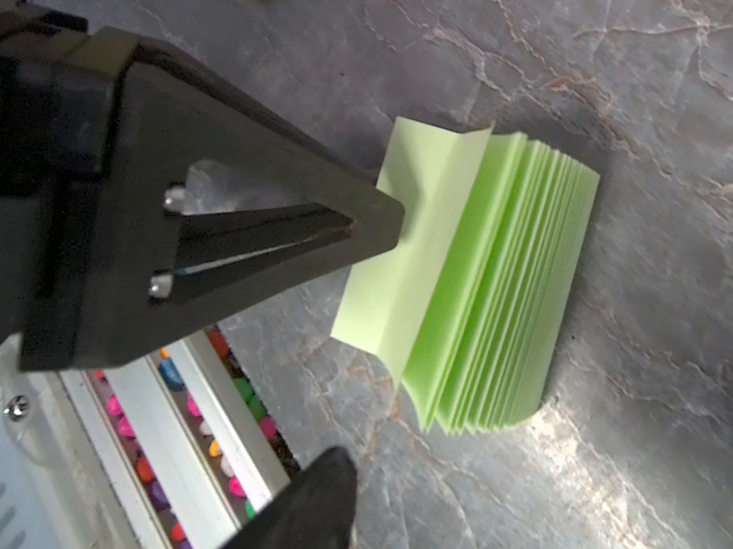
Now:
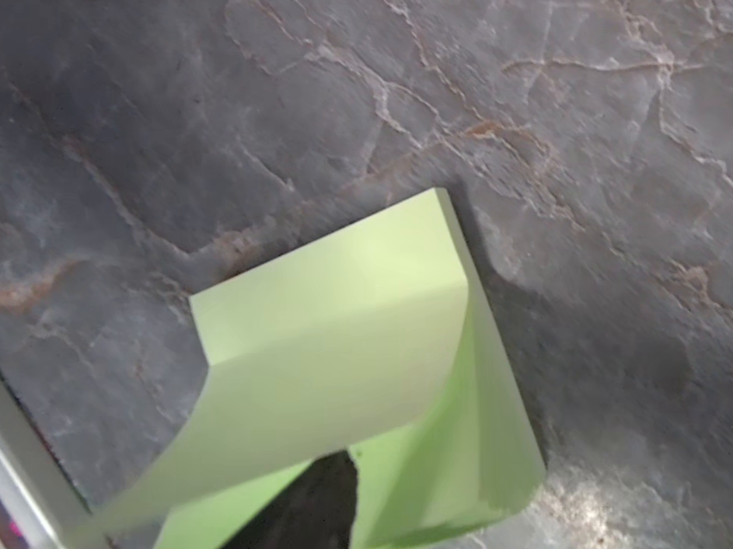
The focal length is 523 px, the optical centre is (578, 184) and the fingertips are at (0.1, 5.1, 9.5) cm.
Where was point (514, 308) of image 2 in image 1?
[582, 221]
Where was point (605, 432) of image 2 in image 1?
[657, 320]
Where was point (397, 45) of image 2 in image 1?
[493, 24]
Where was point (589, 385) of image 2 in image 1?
[643, 282]
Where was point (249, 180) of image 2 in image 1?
[379, 131]
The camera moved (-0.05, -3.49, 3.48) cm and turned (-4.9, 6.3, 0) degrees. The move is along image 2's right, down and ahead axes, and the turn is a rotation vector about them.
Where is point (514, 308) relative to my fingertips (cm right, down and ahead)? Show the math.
In image 1: (582, 221)
Lens distortion: small
With the camera's turn undone = (582, 221) rotated by (4.9, -6.3, 0) degrees = (524, 176)
Shift in y = 176 - 308 = -132 px
Pixels from centre = 176 - 184 = -8 px
Depth = (focal length * move down - pixels from centre * move ahead) / shift = (523 * (-3.49) - (-8) * 3.48) / (-132) = (-1825.27 - (-27.84)) / (-132) = -1797.43 / (-132) = 13.6 cm
Right of the camera ~ -1.6 cm
Down from the camera ~ 3.0 cm
From the fingertips = (right, down, depth) - fingertips = (-1.6, 3.0, 13.6) - (0.1, 5.1, 9.5) = (-1.7, -2.1, 4.1) cm
Between the fingers? no
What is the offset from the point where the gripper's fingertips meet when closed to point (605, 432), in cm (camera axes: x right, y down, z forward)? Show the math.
In image 1: (657, 320)
Lens distortion: small
With the camera's turn undone = (657, 320) rotated by (4.9, -6.3, 0) degrees = (598, 272)
Shift in y = 272 - 432 = -160 px
Pixels from centre = 272 - 184 = 88 px
Depth = (focal length * move down - pixels from centre * move ahead) / shift = (523 * (-3.49) - 88 * 3.48) / (-160) = (-1825.27 - 306.24) / (-160) = -2131.51 / (-160) = 13.3 cm
Right of the camera ~ 0.7 cm
Down from the camera ~ 5.9 cm
From the fingertips = (right, down, depth) - fingertips = (0.7, 5.9, 13.3) - (0.1, 5.1, 9.5) = (0.6, 0.8, 3.8) cm
Between the fingers? no
